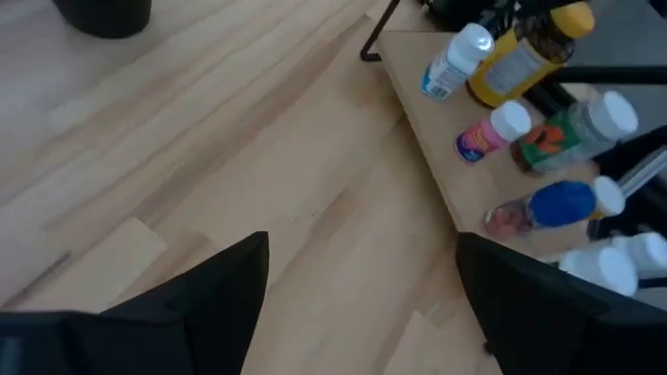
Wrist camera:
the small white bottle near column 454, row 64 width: 41 mm
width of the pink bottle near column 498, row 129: 36 mm
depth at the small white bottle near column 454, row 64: 373 mm
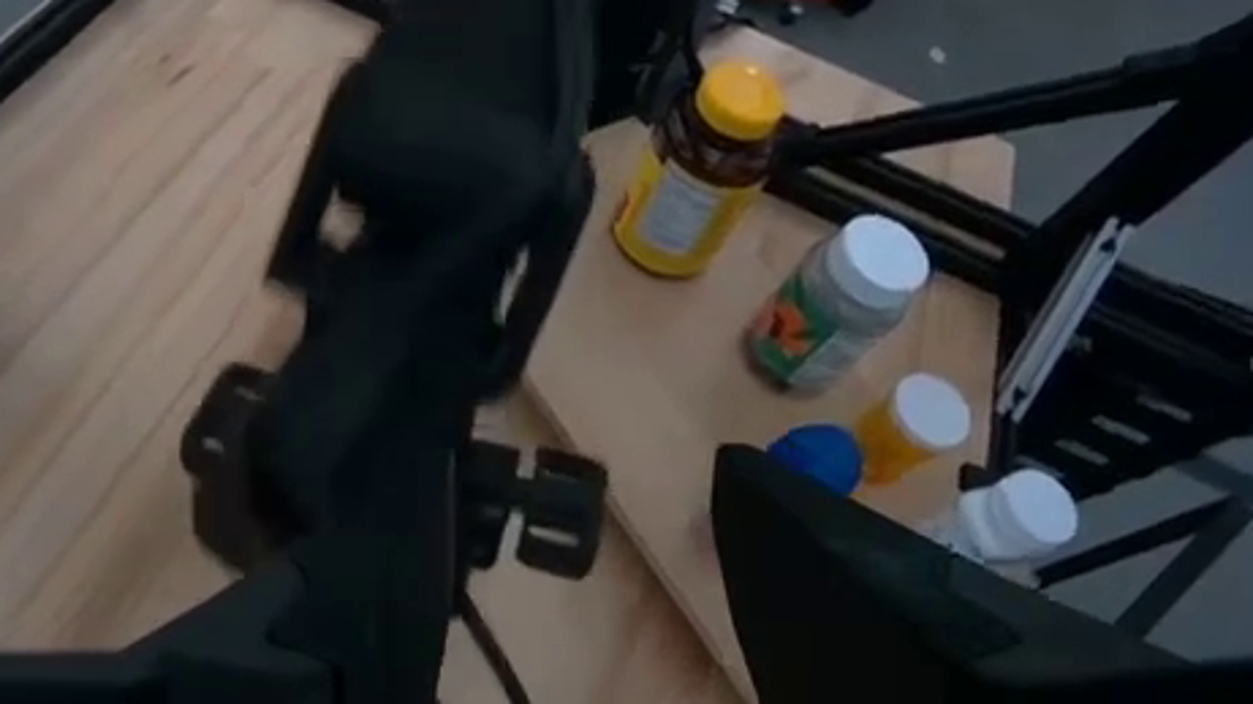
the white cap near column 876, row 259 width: 49 mm
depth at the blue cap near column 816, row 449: 416 mm
